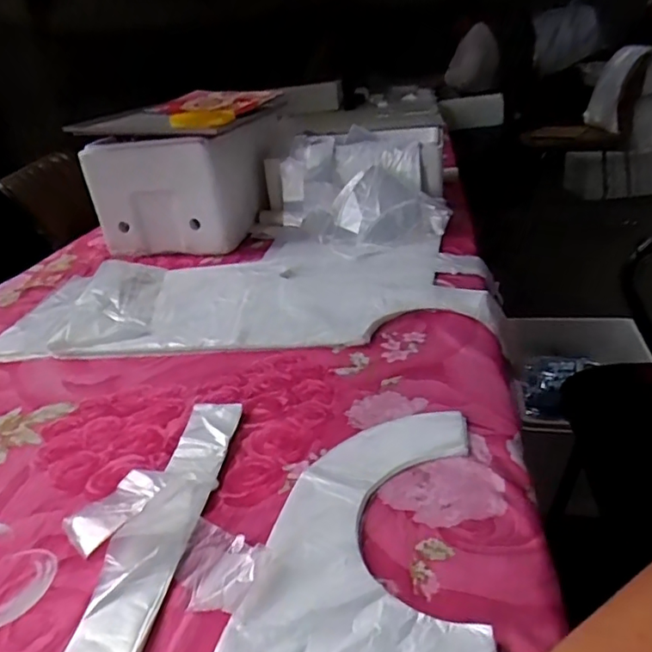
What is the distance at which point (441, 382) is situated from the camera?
66.6 cm

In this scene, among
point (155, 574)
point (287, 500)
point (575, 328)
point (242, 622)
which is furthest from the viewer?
point (575, 328)

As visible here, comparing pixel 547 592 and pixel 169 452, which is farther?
pixel 169 452

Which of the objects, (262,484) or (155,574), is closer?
(155,574)

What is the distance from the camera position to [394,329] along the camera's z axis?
792 millimetres

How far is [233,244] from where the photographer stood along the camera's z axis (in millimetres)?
1099

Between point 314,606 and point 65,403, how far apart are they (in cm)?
43.9

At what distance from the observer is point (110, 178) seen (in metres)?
1.03

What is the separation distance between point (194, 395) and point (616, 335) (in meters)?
1.26

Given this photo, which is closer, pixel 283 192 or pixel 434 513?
pixel 434 513

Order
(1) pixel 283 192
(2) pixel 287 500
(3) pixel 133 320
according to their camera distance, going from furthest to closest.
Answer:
(1) pixel 283 192 → (3) pixel 133 320 → (2) pixel 287 500

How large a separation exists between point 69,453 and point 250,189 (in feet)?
2.26

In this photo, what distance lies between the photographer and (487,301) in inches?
32.23

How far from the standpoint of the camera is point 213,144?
0.99 m

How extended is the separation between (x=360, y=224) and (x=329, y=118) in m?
1.53

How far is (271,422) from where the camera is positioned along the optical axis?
0.63m

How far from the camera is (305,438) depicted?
603 millimetres

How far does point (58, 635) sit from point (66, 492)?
15.9cm

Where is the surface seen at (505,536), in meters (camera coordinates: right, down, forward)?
(0.151, 0.177, 0.466)

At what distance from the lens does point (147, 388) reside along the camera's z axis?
709mm

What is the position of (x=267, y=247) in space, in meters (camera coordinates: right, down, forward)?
(-0.120, -0.163, 1.148)

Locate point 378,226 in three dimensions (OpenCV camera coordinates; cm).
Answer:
(10.3, -19.3, 107.5)

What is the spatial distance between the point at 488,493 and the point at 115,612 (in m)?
0.33
